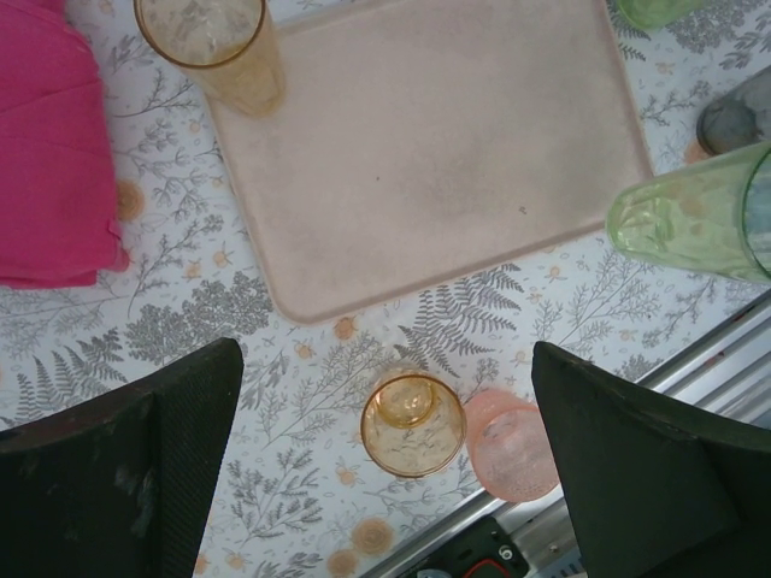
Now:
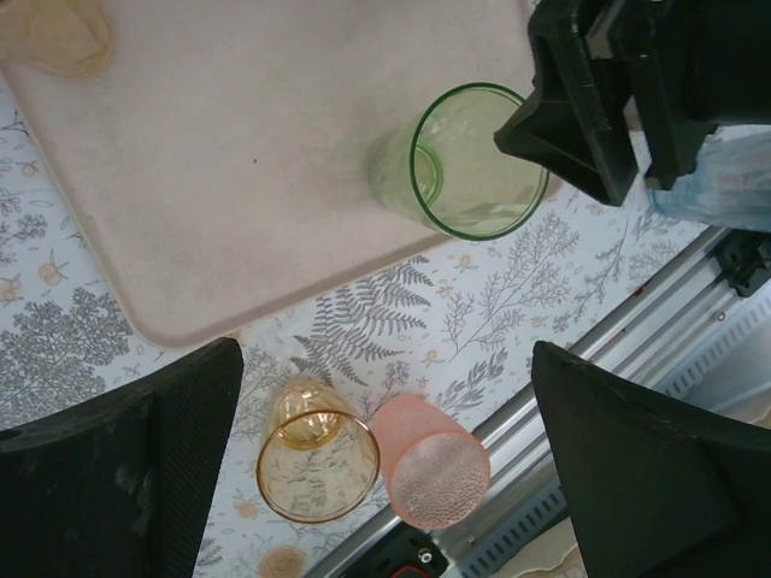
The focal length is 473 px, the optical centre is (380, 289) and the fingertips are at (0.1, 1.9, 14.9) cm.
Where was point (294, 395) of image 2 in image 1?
[394, 378]
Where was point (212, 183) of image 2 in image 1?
[344, 195]
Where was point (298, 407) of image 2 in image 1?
[397, 390]
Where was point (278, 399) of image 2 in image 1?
[380, 380]
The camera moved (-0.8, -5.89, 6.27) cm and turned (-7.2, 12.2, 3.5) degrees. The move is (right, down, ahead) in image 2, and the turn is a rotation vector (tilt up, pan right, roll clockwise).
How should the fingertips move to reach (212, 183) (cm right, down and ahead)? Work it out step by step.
In image 1: (344, 195)
Lens distortion: small
Without the rotation = (344, 195) rotated by (7.2, -12.2, -3.5) degrees = (228, 131)
Parallax in y = 131 − 183 = -52 px
Pixels from centre = 131 − 289 = -158 px
Depth = (focal length × move down − pixels from centre × move ahead) / parallax = (473 × (-5.89) − (-158) × 6.27) / (-52) = (-2785.97 − (-990.66)) / (-52) = -1795.31 / (-52) = 34.5 cm
Right of the camera = (x − centre x) × depth / focal length = (212 − 380) × 34.5 / 473 = -12.3 cm
Down from the camera = (y − centre y) × depth / focal length = (183 − 289) × 34.5 / 473 = -7.7 cm
Offset = (right, down, depth) − fingertips = (-12.3, -7.7, 34.5) − (0.1, 1.9, 14.9) = (-12.4, -9.6, 19.6) cm
Between the fingers? no
